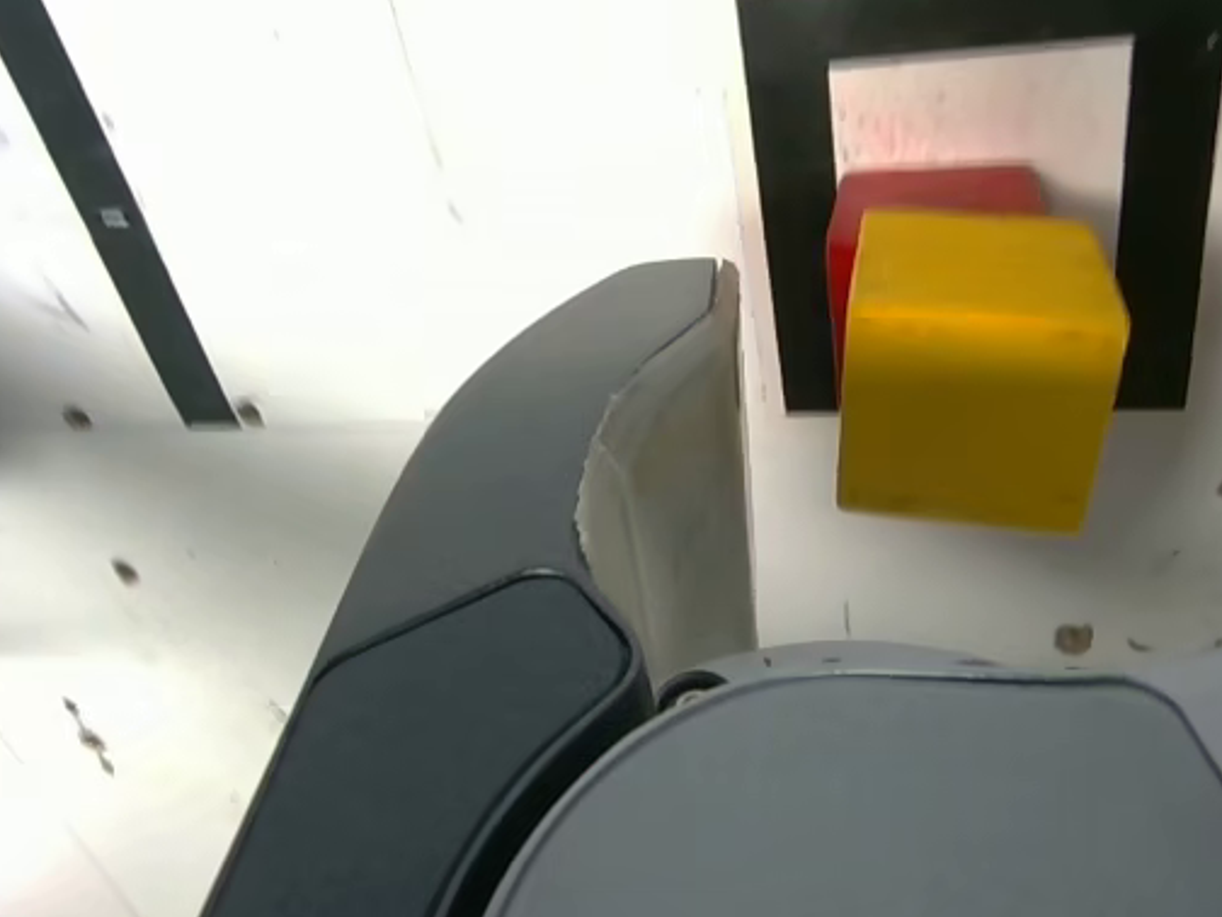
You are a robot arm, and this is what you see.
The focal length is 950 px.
Question: Rotate this image 180 degrees: would the narrow black strip then appear higher than the yellow cube @ [975, 365]?
Answer: no

Question: If a cord tied at the lens exactly reached the narrow black strip, would it be too short for the yellow cube @ [975, 365]?
Answer: no

Question: Scanning the image like a line of Arabic text, which would you come to first, the narrow black strip or the yellow cube @ [975, 365]?
Answer: the yellow cube

Question: If the arm must stay on the far side of the yellow cube @ [975, 365] from the narrow black strip, which side of the yellow cube @ [975, 365] should it be on, right or left?
Answer: right

Question: With one ping from a sonar on the camera, would it pick up the echo off the narrow black strip before the one off the yellow cube @ [975, 365]?
Answer: no

